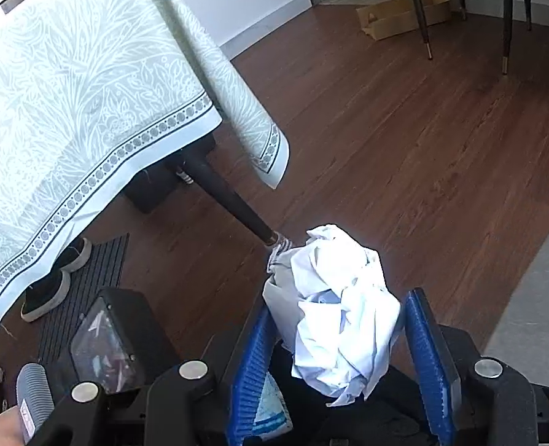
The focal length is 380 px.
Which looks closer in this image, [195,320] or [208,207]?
[195,320]

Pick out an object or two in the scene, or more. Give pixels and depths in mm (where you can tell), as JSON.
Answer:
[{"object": "green cloth", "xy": [34, 105], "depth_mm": 366}, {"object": "tissue pack", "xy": [274, 406]}]

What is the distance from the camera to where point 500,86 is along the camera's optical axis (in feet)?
3.164

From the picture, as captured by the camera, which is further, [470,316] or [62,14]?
[470,316]

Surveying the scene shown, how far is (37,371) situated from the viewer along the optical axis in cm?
20.4

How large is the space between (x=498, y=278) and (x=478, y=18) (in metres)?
1.269

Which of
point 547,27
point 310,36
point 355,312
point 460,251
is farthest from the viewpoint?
point 310,36

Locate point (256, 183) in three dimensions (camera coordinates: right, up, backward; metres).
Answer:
(-0.052, 0.115, -1.099)

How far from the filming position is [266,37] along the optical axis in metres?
1.890

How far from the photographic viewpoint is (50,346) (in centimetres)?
101.4

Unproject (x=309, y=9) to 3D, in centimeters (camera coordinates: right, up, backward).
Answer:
(16.6, 126.3, -198.1)

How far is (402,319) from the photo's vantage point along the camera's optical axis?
0.105 metres

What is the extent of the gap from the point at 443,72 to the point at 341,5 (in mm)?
1050

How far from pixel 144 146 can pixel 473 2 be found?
154.2 cm

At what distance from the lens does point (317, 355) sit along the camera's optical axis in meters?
0.088

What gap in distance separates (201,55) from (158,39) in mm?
65

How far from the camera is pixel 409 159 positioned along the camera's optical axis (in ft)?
3.034

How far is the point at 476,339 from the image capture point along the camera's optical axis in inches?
23.05
